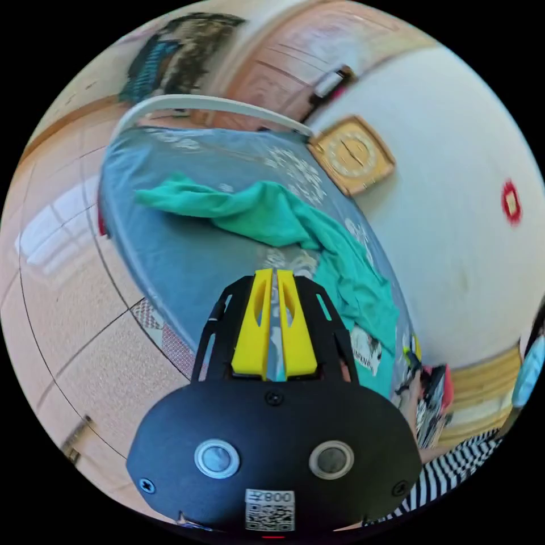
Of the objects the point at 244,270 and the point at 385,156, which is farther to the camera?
the point at 385,156

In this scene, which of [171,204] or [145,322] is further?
[145,322]

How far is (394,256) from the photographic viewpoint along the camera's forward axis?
88.4 cm

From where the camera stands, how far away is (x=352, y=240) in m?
0.56

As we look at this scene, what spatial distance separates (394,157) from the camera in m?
0.57

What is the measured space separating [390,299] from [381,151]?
0.78 m

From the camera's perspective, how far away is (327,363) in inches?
2.45

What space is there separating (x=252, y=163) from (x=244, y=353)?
469mm

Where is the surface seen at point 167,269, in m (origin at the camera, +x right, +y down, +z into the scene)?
(-0.148, -0.011, 0.192)

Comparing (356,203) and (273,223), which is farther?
(356,203)

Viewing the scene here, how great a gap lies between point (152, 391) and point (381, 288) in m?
1.16

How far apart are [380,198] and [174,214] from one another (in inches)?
40.26

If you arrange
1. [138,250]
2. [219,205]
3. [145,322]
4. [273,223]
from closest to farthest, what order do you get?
1. [138,250]
2. [219,205]
3. [273,223]
4. [145,322]

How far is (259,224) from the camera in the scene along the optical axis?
29.2cm

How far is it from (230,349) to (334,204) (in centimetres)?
70.5

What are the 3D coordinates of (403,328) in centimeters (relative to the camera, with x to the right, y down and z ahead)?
(84.3, 33.2, 80.6)

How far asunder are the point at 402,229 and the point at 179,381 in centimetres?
146.8

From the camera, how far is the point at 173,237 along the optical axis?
8.12 inches

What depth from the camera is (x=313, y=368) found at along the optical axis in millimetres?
61

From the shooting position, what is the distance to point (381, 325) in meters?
0.53

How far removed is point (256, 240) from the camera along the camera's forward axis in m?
0.30

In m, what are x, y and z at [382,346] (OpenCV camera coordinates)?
(0.420, 0.270, 0.504)

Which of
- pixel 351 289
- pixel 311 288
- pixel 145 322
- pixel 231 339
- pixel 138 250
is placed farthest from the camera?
pixel 145 322
